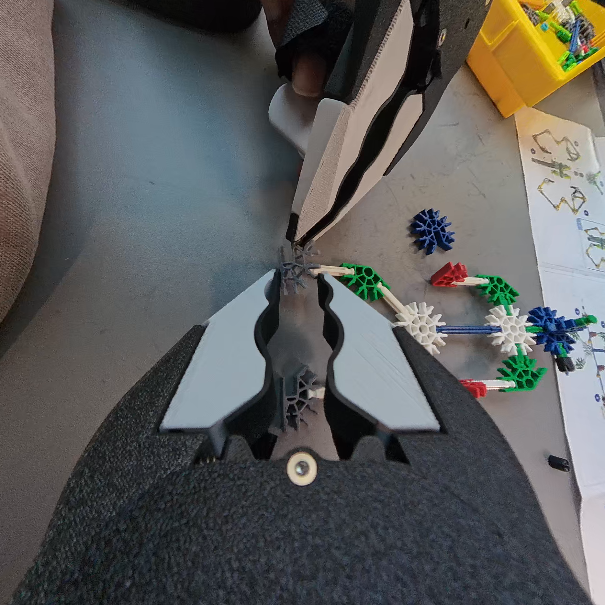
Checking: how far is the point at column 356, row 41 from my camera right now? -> ~3.8 in
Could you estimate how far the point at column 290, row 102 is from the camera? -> ~5.3 in
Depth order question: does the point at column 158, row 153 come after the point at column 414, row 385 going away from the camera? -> yes
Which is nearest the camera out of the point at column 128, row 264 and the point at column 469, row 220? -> the point at column 128, row 264
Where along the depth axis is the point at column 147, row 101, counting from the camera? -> ~6.1 in
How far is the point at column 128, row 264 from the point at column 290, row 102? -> ~4.7 in
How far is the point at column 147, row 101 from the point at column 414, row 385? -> ~8.2 in
